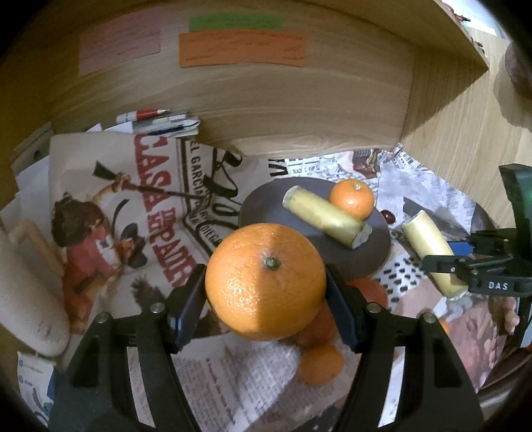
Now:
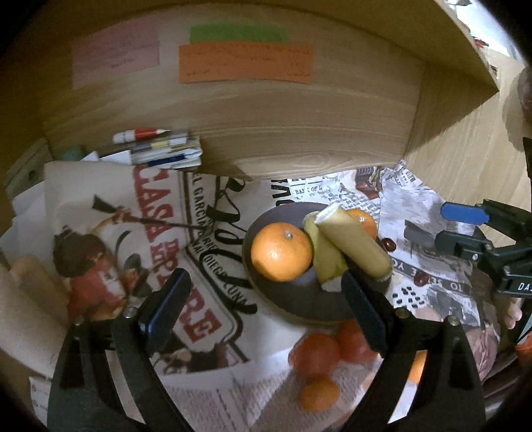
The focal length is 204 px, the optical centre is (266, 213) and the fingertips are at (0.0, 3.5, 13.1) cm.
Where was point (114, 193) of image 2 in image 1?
[115, 159]
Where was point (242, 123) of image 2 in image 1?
[239, 104]
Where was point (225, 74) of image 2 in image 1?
[222, 59]
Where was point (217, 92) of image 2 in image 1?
[215, 75]
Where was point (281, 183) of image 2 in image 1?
[278, 162]
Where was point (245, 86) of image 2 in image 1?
[242, 69]
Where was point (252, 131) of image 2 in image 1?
[249, 111]
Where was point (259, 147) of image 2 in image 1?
[257, 127]
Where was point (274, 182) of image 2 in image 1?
[271, 161]
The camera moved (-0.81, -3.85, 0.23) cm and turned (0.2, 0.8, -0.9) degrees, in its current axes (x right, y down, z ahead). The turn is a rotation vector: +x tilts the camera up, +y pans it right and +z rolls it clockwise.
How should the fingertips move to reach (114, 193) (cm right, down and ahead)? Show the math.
In image 1: (115, 159)
Lens distortion: too large to triangulate
Depth by eye ~ 16.2 cm
Right of the camera ~ -15.2 cm
Down from the camera ~ -2.0 cm
From the fingertips = (right, down, depth) - fingertips = (-15.2, -2.0, 16.2) - (0.0, 3.5, 13.1) = (-15.2, -5.5, 3.1) cm
Between the fingers? no
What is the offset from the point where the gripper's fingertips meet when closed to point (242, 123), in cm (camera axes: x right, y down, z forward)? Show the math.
In image 1: (239, 104)
Lens distortion: too large to triangulate
Depth by eye ~ 30.0 cm
Right of the camera ~ -3.8 cm
Down from the camera ~ -14.3 cm
From the fingertips = (right, down, depth) - fingertips = (-3.8, -14.3, 30.0) - (0.0, 3.5, 13.1) = (-3.8, -17.8, 16.9) cm
Between the fingers? no
